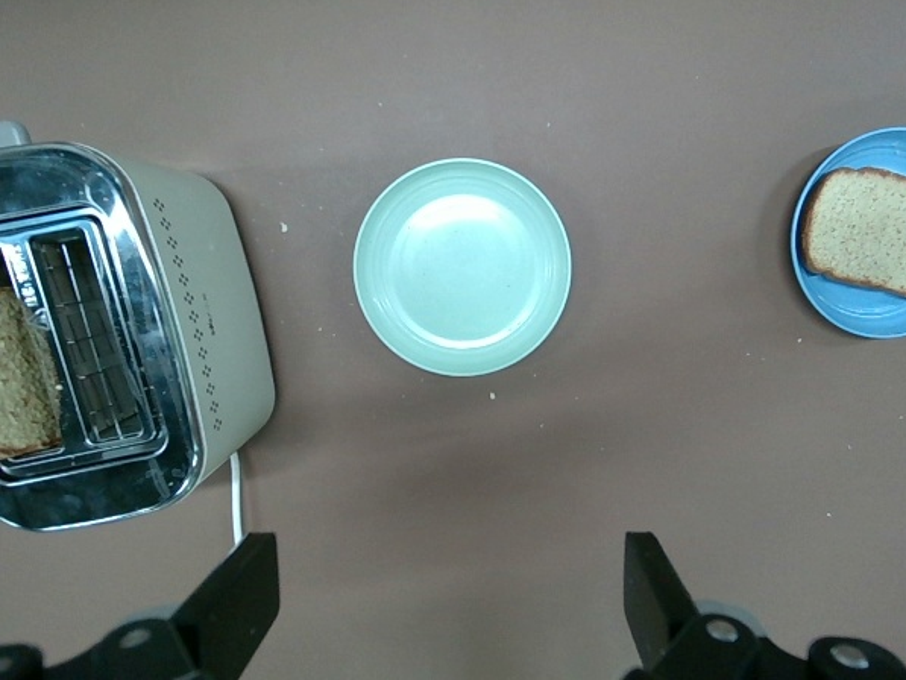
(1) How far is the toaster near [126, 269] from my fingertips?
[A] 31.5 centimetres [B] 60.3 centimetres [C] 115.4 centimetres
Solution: A
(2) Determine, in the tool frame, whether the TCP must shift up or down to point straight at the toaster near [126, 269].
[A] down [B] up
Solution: B
